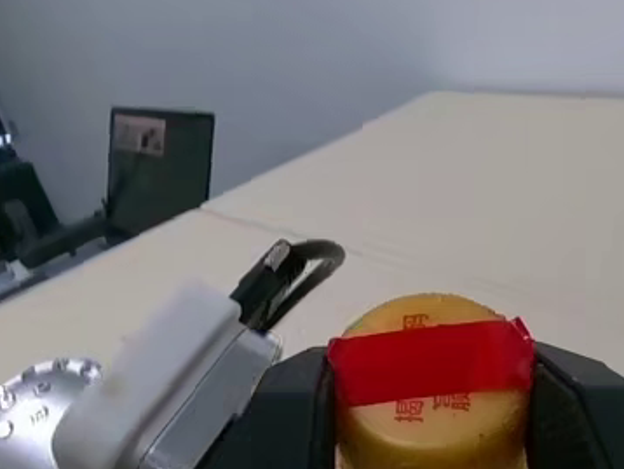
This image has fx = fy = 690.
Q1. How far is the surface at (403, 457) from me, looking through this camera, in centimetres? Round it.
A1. about 9cm

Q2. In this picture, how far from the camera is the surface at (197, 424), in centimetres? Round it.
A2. about 14cm

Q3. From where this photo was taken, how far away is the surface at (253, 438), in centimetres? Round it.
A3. about 7cm

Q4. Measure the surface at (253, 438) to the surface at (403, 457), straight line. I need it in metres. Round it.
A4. about 0.03m

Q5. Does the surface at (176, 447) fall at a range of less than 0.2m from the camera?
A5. yes

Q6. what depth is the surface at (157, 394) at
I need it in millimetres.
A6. about 137mm

